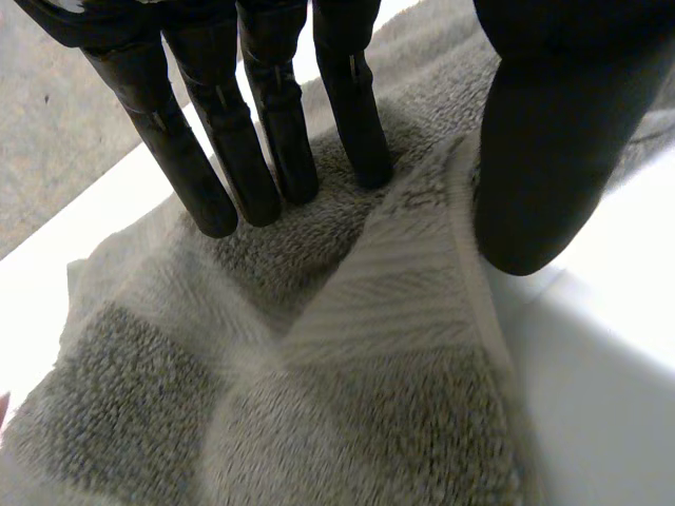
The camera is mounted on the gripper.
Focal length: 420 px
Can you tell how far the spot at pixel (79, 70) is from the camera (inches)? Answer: Roughly 18.8 inches.
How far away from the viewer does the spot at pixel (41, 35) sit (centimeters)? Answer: Its depth is about 45.1 centimeters.
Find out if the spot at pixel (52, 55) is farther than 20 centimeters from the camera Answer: Yes
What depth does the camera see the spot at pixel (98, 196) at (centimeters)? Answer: Close to 48.5 centimeters.
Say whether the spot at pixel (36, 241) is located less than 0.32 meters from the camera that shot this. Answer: No
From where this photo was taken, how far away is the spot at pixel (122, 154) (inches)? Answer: The spot at pixel (122, 154) sits about 21.0 inches away.
